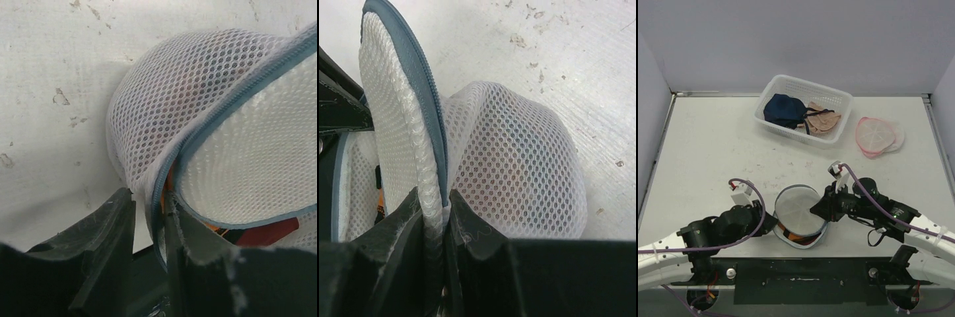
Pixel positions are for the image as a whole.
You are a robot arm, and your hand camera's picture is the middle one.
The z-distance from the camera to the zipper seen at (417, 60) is 4in.
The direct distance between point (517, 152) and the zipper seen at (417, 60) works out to 4in.
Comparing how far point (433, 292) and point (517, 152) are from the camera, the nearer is point (433, 292).
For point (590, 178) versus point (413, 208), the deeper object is point (590, 178).
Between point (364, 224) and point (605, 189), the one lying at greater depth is point (605, 189).
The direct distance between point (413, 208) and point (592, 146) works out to 8in.
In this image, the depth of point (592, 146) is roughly 10in.
